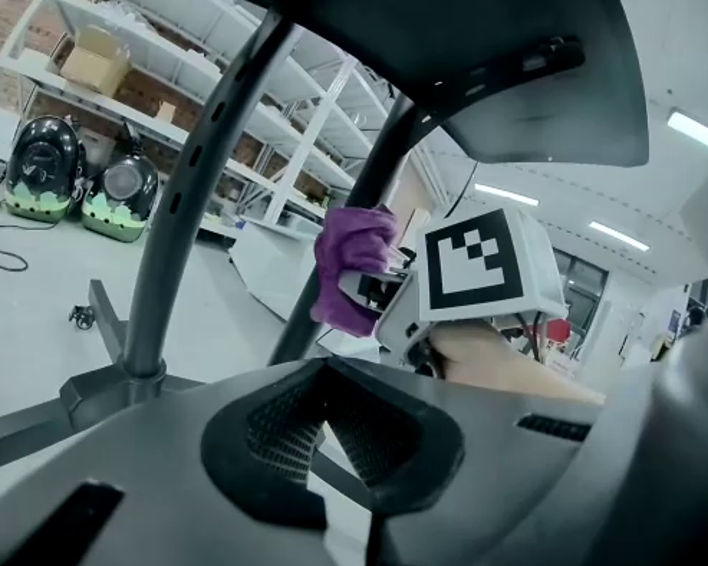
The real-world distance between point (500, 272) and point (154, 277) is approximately 29.2cm.
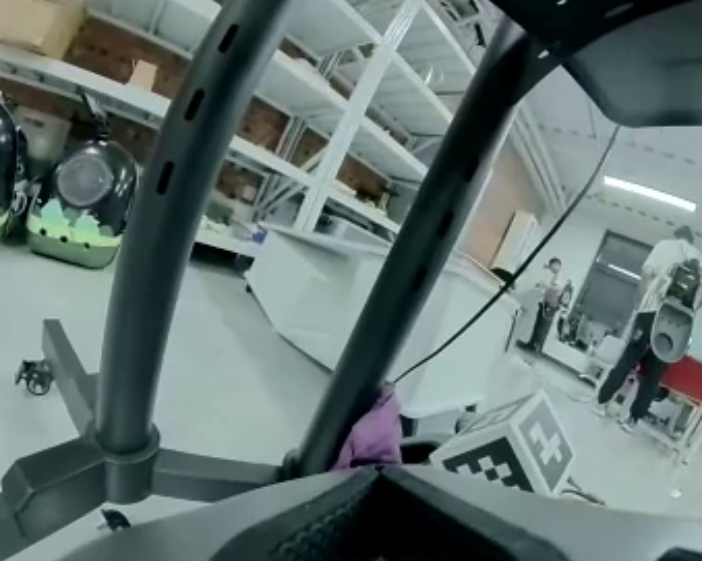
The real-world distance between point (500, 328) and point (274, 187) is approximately 167.9cm.
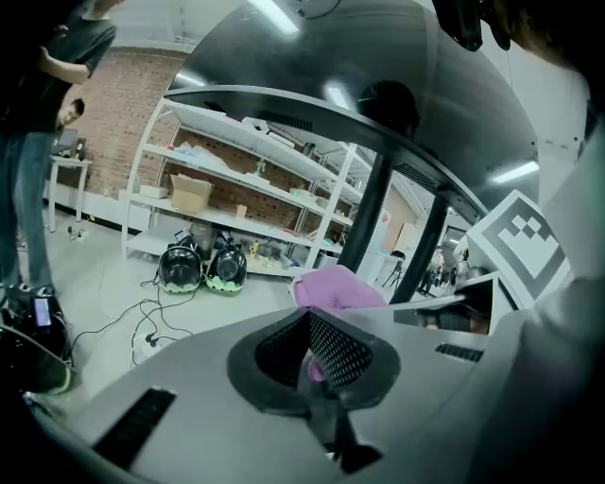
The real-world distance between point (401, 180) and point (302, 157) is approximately 285.2cm.
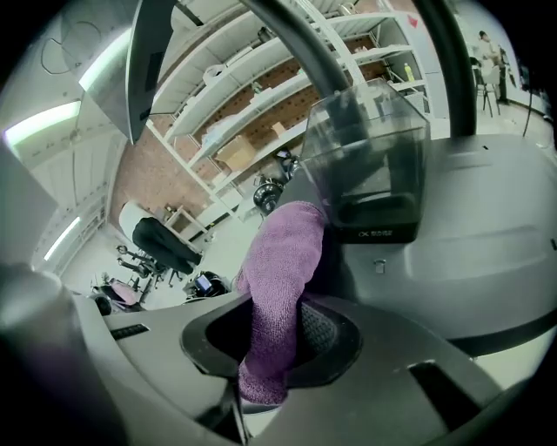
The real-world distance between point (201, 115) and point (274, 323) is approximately 209.5cm.
